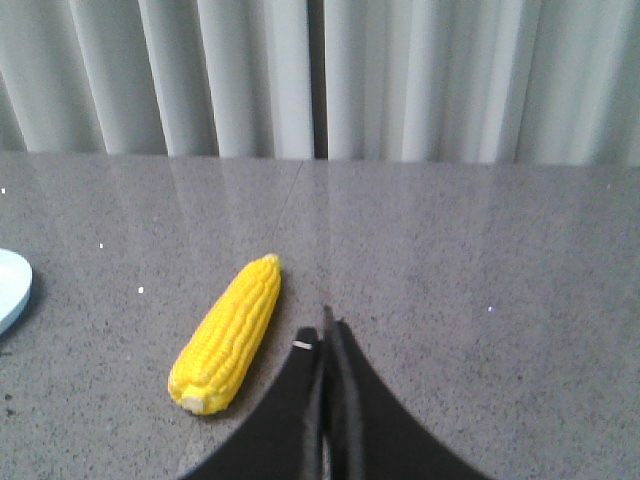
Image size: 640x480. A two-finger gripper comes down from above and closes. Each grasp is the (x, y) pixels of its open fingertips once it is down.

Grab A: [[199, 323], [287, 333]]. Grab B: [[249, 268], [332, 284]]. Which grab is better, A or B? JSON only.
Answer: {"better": "A", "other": "off_balance"}

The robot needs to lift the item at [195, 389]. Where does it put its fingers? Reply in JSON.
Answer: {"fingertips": [[187, 335], [285, 342]]}

